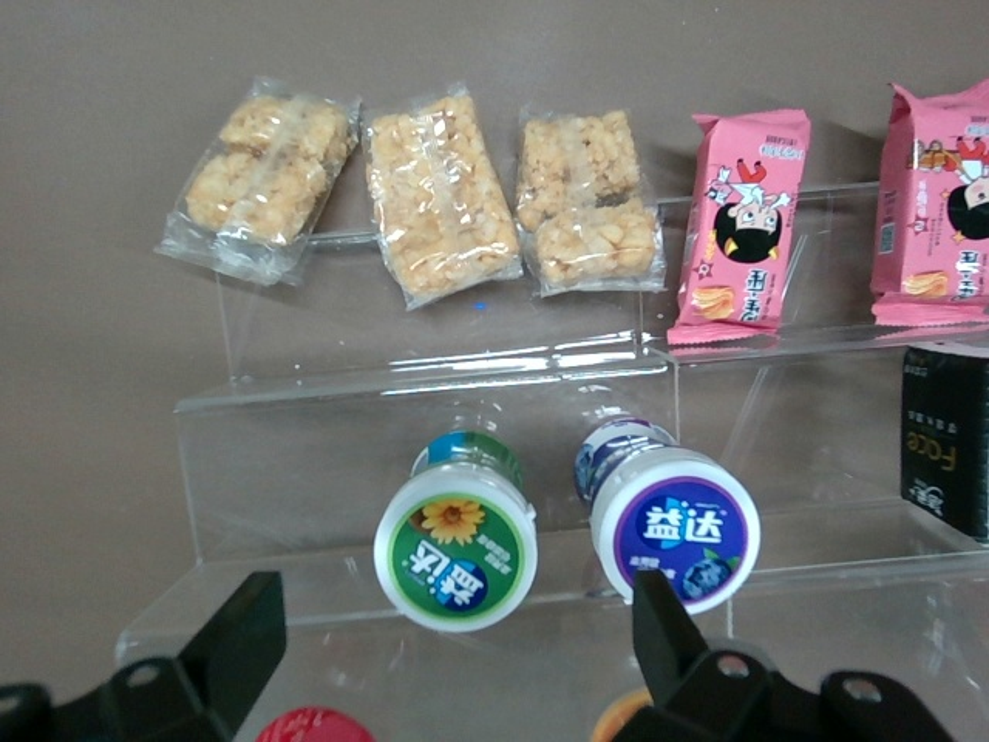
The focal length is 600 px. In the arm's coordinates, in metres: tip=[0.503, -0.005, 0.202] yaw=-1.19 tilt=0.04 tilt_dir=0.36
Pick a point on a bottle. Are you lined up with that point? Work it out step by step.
Bottle: at (459, 544)
Going straight down, the gripper lands at: (472, 523)
Gap right in the image ≈ -0.005 m
Gap up in the image ≈ -0.007 m
Image right, in the arm's axes = (cos(yaw), sin(yaw)) = (cos(-1.19), sin(-1.19)) = (0.372, -0.928)
Image up, in the arm's axes = (-sin(yaw), cos(yaw)) = (0.928, 0.372)
Move = gap right · image right + gap up · image up = -0.005 · (0.372, -0.928) + (-0.007) · (0.928, 0.372) = (-0.008, 0.002) m
Goal = tip + move = (0.503, -0.005) + (-0.008, 0.002) = (0.495, -0.003) m
Length of the move = √((-0.008)² + 0.002²) = 0.008 m
Lined up (within 0.02 m)? 0.008 < 0.02, so yes
